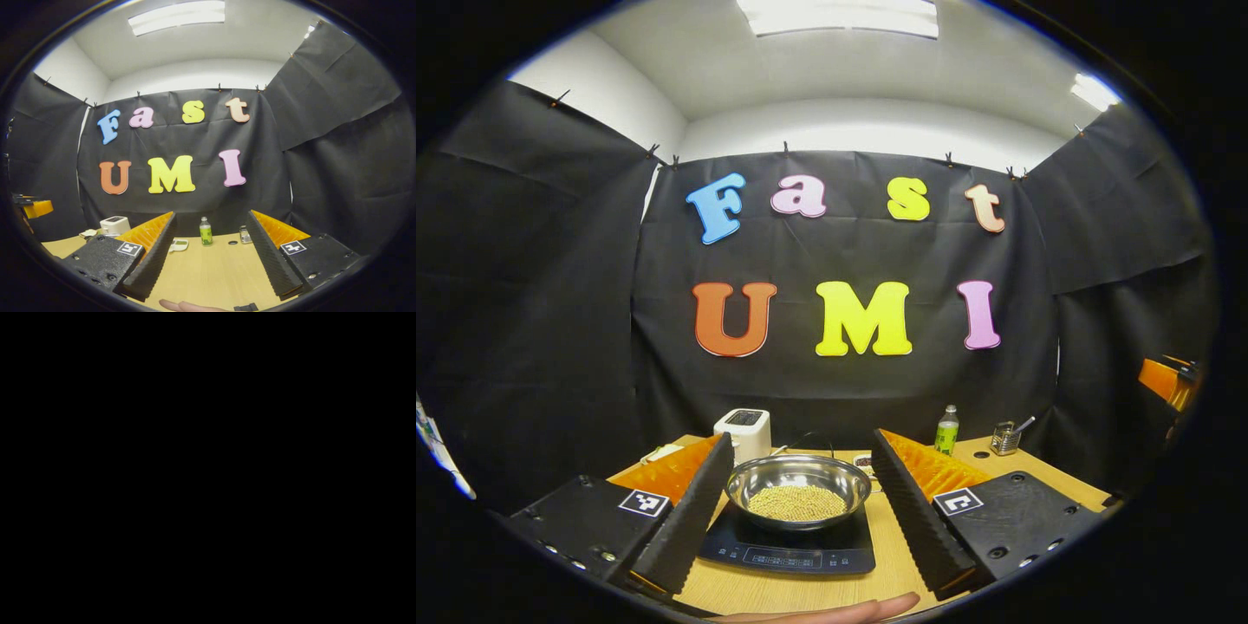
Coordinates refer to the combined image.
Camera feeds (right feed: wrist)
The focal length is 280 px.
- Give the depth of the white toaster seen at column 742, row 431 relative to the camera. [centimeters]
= 61.3
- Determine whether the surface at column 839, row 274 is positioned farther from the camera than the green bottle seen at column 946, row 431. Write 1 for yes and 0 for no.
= 1
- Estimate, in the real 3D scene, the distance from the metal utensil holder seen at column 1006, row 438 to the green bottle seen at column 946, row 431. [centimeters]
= 24.6
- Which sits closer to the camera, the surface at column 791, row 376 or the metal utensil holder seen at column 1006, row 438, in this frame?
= metal utensil holder seen at column 1006, row 438
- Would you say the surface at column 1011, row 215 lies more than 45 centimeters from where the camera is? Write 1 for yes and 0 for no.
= 1
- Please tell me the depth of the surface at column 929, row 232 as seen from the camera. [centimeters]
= 105.4
